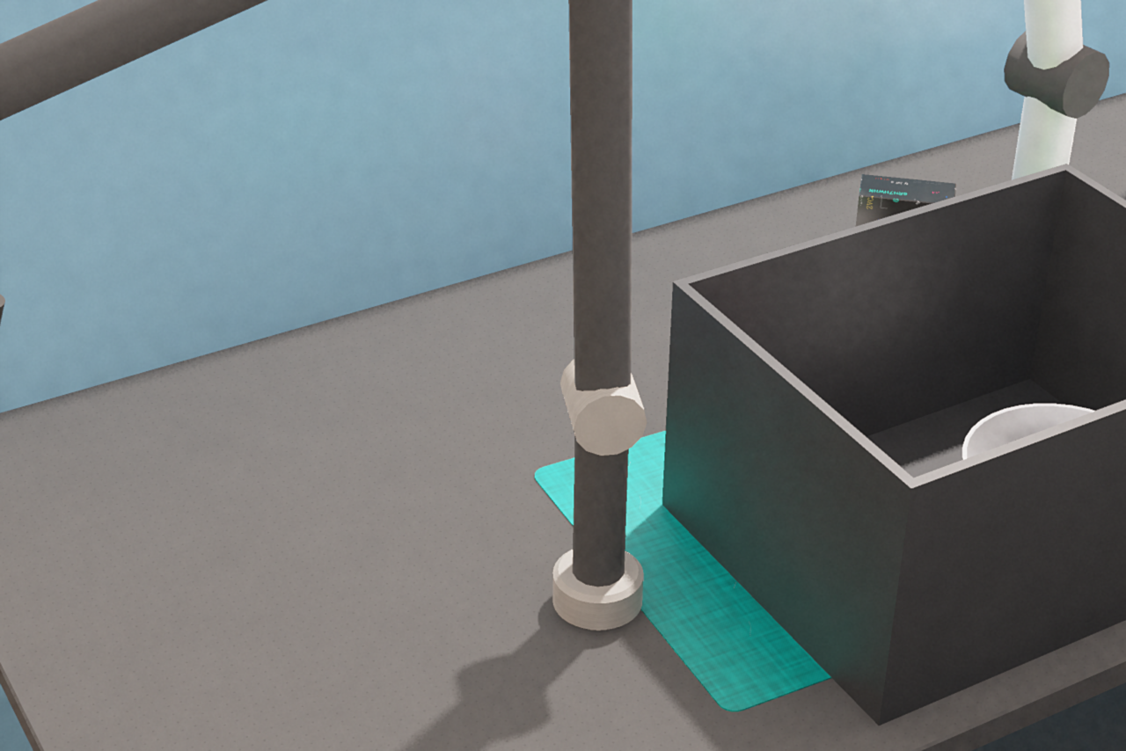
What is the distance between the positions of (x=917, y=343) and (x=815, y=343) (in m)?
0.117

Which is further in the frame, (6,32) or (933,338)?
(933,338)

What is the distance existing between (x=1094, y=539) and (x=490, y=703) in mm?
465

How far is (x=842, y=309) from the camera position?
5.518 ft

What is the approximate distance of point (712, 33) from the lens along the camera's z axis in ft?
6.547

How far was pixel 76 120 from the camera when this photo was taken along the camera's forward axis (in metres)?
1.697

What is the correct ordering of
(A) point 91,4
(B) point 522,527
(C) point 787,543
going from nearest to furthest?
(A) point 91,4 → (C) point 787,543 → (B) point 522,527

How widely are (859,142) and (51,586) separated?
1.008 meters

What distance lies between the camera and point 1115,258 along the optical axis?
1.712m

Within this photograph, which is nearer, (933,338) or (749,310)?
(749,310)

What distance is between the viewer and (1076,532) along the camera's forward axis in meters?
1.492

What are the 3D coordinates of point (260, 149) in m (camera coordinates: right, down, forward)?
(-0.268, -0.200, 1.802)

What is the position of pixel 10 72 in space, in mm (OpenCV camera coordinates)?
(-323, -177, 1185)

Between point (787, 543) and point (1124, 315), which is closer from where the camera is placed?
point (787, 543)

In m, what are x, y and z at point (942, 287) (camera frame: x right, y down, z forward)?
(0.324, -0.075, 1.731)

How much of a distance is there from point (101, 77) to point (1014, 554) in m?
0.834

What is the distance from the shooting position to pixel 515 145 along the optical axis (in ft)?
6.375

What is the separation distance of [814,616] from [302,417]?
20.57 inches

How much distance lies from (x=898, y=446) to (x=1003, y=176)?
0.528 metres

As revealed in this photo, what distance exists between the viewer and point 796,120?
6.928 feet

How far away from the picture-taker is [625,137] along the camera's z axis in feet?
4.426

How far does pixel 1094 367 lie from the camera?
1.773 metres

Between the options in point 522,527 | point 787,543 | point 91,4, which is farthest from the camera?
point 522,527
